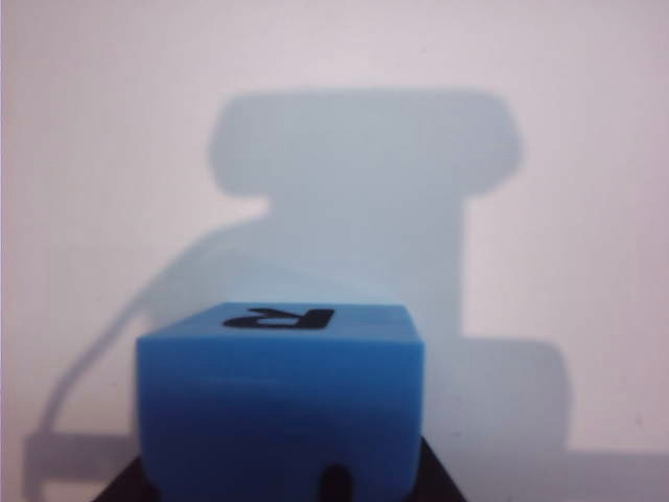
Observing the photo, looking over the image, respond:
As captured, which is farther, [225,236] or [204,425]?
[225,236]

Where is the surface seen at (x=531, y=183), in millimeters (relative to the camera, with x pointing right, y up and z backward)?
(50, 17, -124)

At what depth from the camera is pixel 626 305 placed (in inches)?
4.86

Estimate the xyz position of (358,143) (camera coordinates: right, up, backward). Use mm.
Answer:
(5, 28, -127)

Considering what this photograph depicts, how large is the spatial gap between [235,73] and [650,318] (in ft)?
0.415

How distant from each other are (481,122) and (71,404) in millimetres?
136

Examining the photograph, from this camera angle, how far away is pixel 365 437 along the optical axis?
8.0 centimetres

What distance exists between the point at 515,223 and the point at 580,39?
50 millimetres

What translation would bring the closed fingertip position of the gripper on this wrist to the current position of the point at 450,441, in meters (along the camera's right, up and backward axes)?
(0.038, -0.014, -0.031)

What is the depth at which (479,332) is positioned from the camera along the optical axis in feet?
0.413

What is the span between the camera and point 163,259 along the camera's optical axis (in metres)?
0.131

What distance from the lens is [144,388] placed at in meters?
0.081

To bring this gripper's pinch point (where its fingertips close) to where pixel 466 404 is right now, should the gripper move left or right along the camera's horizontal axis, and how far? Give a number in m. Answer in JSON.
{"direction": "right", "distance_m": 0.042}

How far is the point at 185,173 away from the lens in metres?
0.130

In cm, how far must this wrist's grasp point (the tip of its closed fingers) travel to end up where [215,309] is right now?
4.1

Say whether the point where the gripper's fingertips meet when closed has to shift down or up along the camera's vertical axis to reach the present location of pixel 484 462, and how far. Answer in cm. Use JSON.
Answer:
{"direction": "down", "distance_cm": 1.9}

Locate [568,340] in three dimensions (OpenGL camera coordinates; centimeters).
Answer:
(5.9, -2.4, -12.5)

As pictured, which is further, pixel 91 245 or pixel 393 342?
pixel 91 245

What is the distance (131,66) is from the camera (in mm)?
130

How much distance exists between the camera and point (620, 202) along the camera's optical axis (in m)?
0.123

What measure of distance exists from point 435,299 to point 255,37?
8.5 centimetres

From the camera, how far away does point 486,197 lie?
0.411ft

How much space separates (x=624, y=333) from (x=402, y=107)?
3.24 inches

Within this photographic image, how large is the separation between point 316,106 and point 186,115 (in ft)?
0.116
